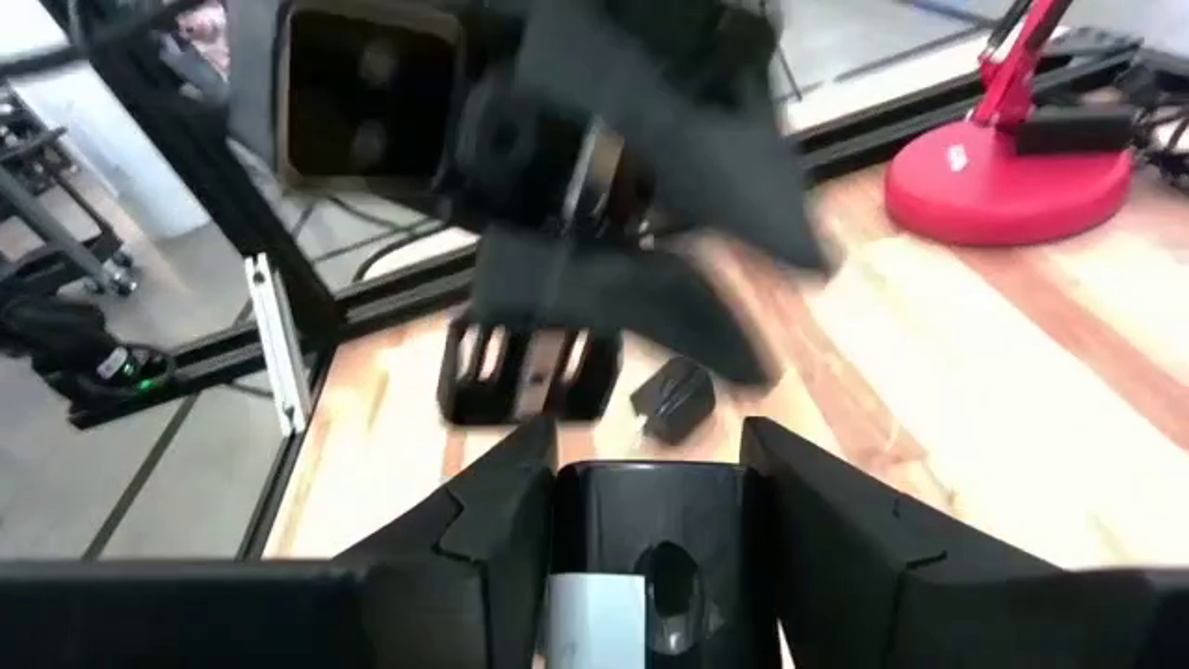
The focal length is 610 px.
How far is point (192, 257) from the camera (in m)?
3.393
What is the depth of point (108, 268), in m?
3.233
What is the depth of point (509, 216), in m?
0.163
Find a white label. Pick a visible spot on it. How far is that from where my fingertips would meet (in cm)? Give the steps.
Where the fingertips would meet: pixel (654, 441), depth ≈ 10.9 cm
White label: pixel (597, 601), depth ≈ 8.2 cm
Ahead = object depth - fingertip depth = 8.2 - 10.9 = -2.7 cm
Right of the fingertips ≈ -1.0 cm
Down from the fingertips ≈ 1.7 cm
Total distance = √(ahead² + right² + down²) = √((-2.7)² + (-1.0)² + 1.7²) = 3.3 cm
